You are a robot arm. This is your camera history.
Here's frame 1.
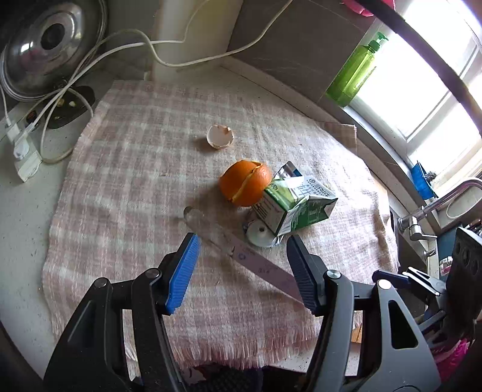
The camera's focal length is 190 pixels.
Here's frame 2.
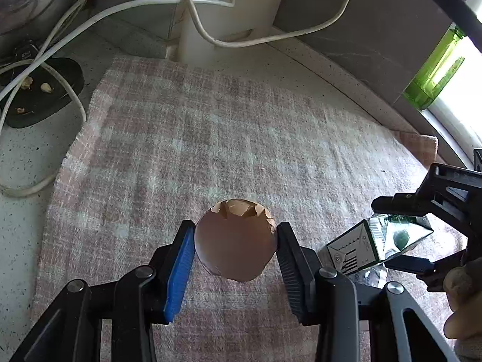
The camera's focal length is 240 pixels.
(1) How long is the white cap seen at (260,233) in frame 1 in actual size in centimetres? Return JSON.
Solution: {"estimate_cm": 4.2}
